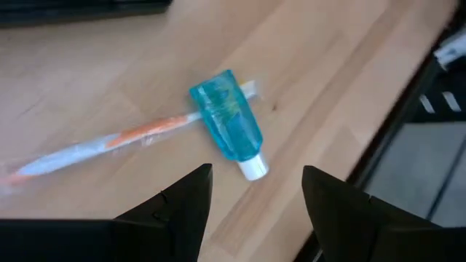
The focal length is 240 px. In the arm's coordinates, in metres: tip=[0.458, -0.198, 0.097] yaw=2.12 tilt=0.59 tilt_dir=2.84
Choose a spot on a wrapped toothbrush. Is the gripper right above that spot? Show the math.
Wrapped toothbrush: at (109, 142)
Going straight down, the gripper lands at: (195, 158)
Offset right in the picture: about -0.064 m
Offset up in the picture: about 0.014 m
Picture right, in the arm's axes = (cos(yaw), sin(yaw)) = (cos(2.12), sin(2.12)) = (-0.522, 0.853)
Picture up, in the arm's axes = (-sin(yaw), cos(yaw)) = (-0.853, -0.522)
Move = offset right * picture right + offset up * picture up = -0.064 * (-0.522, 0.853) + 0.014 * (-0.853, -0.522) = (0.021, -0.062) m
Goal = tip + move = (0.458, -0.198) + (0.021, -0.062) = (0.479, -0.260) m
Distance to move = sqrt(0.021^2 + (-0.062)^2) = 0.065 m
Lined up (within 0.02 m)? 0.065 >= 0.02, so no
